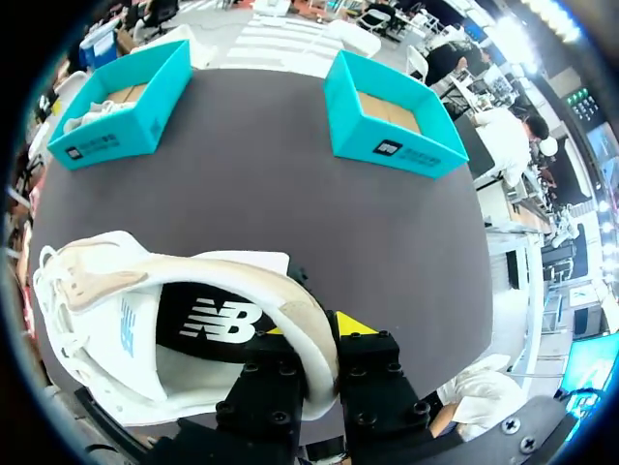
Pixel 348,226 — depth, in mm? I'd say 412 mm.
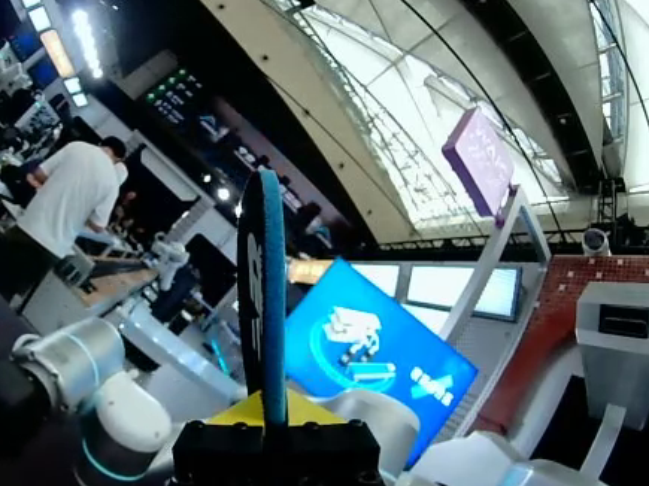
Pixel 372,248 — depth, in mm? I'd say 6802 mm.
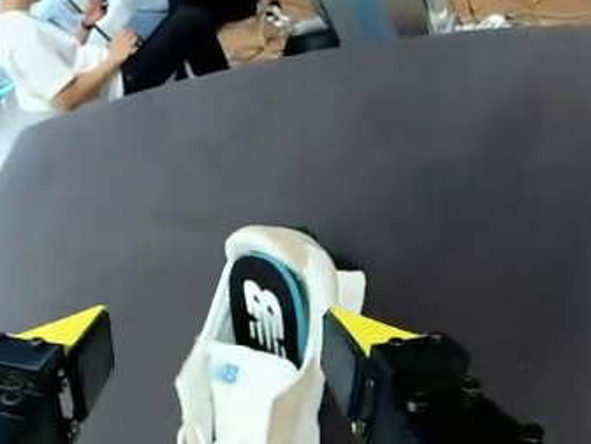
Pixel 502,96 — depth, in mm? I'd say 326 mm.
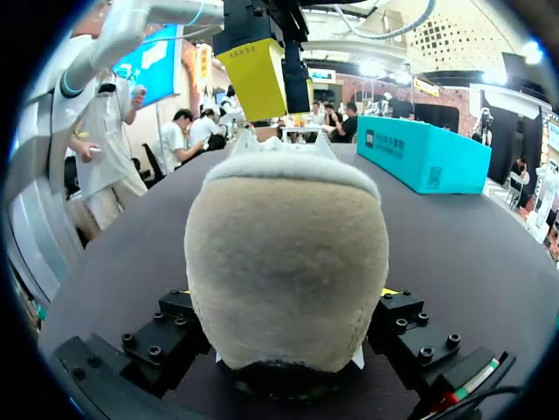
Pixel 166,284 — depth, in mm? I'd say 144 mm.
